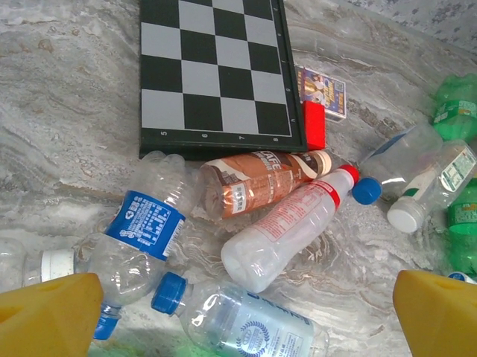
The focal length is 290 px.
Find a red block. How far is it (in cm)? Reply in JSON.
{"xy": [314, 111], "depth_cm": 36.7}
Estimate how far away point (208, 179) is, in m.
0.274
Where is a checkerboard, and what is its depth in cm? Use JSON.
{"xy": [219, 87], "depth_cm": 31.3}
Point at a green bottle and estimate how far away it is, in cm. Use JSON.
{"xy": [456, 97], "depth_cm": 46.3}
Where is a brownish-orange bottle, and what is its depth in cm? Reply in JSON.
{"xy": [246, 182], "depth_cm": 27.0}
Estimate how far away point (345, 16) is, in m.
0.492
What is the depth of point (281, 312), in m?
0.258
